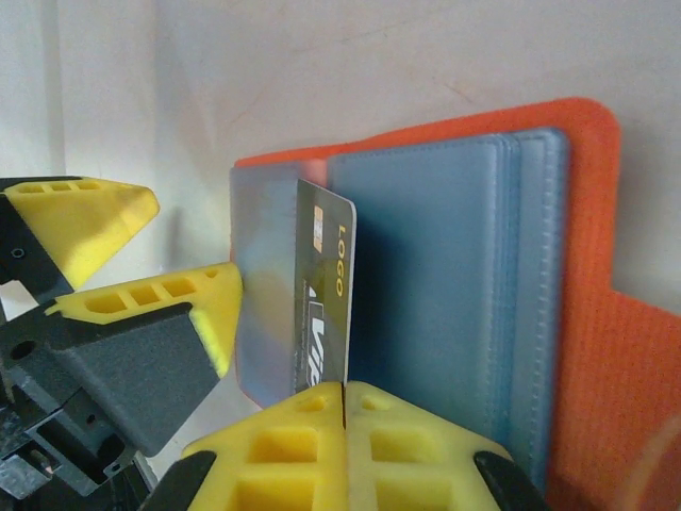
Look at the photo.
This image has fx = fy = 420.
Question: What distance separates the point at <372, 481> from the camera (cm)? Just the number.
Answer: 5.7

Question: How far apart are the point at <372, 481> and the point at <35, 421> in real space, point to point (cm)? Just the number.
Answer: 10.7

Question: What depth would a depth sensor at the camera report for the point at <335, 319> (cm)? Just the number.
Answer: 9.7

